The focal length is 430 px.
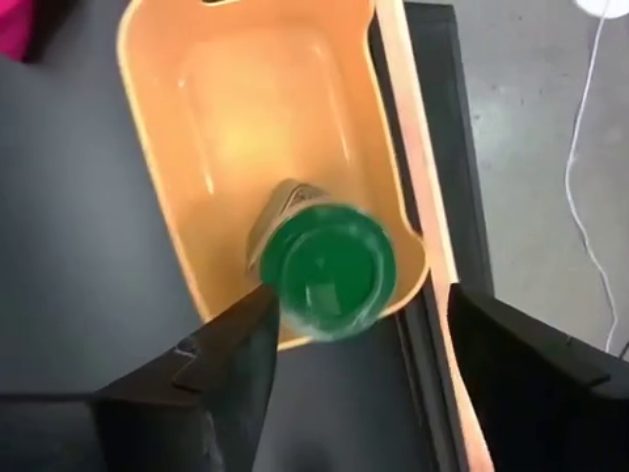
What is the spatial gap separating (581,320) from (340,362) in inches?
51.16

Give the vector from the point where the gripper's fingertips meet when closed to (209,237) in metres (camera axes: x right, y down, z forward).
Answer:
(-0.066, -0.017, 0.097)

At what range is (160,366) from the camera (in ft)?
0.217

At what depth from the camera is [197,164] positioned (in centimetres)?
22.3

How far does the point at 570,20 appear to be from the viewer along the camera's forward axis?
111.7cm

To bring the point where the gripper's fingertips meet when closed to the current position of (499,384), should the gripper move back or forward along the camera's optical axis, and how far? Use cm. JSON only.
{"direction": "back", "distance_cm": 2.9}

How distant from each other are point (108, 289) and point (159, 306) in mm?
28

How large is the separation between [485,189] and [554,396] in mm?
1178

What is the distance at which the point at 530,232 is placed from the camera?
1.191 meters

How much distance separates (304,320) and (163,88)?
13.7 centimetres

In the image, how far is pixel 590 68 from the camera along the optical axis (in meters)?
1.148

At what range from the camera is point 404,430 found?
272mm

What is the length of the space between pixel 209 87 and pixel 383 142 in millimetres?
94

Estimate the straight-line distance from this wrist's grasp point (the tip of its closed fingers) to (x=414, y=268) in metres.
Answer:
0.089

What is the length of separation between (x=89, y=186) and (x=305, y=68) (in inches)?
5.03

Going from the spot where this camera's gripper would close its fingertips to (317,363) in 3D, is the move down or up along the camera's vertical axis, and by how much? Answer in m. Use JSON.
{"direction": "down", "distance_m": 0.058}

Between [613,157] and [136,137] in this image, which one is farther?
[613,157]

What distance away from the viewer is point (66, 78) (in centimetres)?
21.6

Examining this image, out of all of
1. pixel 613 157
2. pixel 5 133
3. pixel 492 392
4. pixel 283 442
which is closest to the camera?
pixel 492 392

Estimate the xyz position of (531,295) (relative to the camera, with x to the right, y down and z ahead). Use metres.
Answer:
(0.640, 0.176, 1.223)

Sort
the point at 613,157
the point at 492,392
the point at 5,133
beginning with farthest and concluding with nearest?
the point at 613,157, the point at 5,133, the point at 492,392

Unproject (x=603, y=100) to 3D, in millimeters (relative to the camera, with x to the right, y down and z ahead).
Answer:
(826, -388, 1168)

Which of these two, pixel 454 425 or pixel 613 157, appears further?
pixel 613 157

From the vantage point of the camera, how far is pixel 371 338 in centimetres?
26.0

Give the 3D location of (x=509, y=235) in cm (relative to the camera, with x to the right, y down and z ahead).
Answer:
(55.2, -0.2, 118.1)

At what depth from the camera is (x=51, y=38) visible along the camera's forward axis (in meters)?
0.213

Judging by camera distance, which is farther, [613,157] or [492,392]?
[613,157]
